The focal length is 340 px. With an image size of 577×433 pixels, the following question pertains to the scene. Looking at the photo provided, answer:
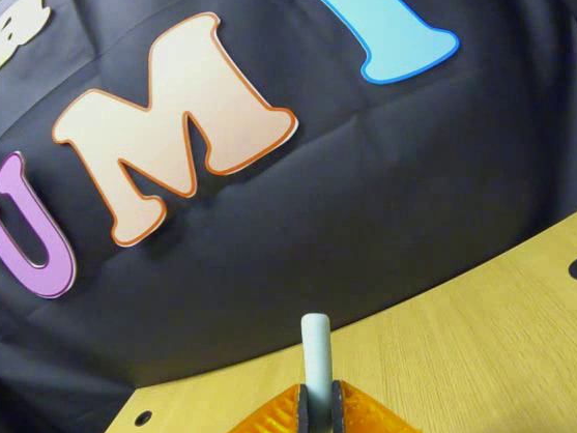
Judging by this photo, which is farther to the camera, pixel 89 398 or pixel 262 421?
pixel 89 398

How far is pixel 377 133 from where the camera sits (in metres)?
0.450

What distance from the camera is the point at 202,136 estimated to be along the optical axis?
18.32 inches

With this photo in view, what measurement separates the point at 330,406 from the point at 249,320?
448 mm

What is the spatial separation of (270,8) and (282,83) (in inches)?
6.44

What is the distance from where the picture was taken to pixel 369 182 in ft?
1.528

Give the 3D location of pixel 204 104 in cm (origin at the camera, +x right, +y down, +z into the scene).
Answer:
(-12.6, -19.0, 45.7)

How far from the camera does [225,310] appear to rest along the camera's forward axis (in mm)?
537

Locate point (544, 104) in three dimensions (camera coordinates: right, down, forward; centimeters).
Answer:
(43.1, -23.6, 41.6)

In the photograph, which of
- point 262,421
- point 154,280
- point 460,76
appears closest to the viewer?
point 262,421

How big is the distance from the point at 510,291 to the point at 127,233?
0.591m

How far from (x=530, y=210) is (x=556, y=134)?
171mm

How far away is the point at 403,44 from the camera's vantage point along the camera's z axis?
1.379 feet

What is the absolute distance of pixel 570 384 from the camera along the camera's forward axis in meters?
0.187

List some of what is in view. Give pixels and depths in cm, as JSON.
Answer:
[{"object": "pale toothbrush", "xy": [316, 349], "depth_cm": 13.1}]

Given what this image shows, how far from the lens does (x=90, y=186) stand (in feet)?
1.599

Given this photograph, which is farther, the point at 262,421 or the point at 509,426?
the point at 509,426

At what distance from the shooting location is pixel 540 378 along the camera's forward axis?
0.221 m
